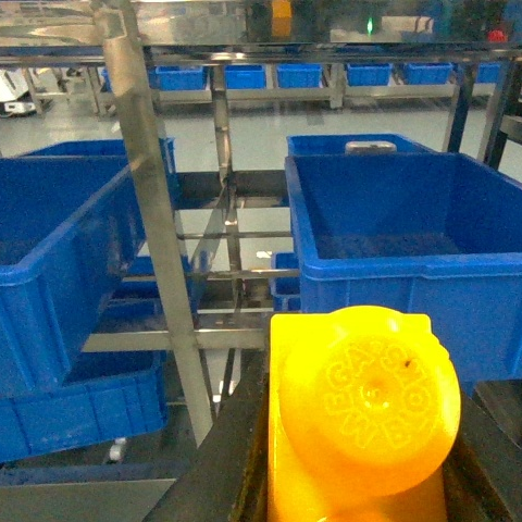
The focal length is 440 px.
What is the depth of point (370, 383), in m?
0.07
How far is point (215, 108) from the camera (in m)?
1.15
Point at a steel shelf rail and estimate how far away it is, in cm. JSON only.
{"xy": [121, 35], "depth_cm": 41.0}
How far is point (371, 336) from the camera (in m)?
0.07
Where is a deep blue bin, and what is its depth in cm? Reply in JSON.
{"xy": [109, 399], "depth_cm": 90.9}
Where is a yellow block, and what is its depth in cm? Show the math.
Location: (365, 396)
Opposite edges: (270, 414), (459, 414)
Size in pixels = 459 − 270 = 189 px
Actual size ≈ 3.0 cm
Distance = focal length × actual size ÷ size in pixels = 440 × 3.0 ÷ 189 = 7.0 cm
